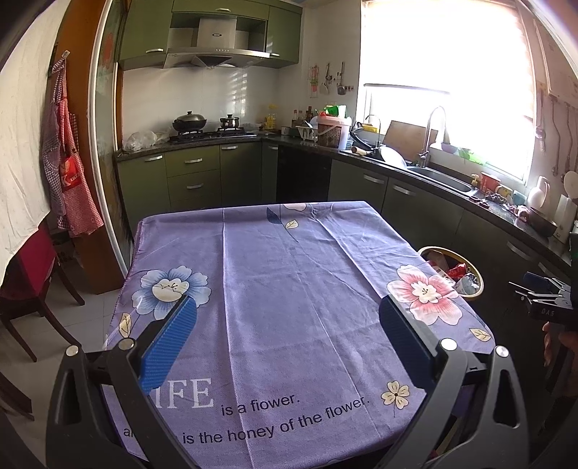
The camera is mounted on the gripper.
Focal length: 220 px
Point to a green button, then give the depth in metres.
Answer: I don't see any green button in this image.
Report the depth value at the purple tablecloth at x=289, y=289. Use a full sentence.
Answer: The z-distance from the camera to the purple tablecloth at x=289, y=289 is 0.354 m.
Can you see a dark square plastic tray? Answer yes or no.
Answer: no
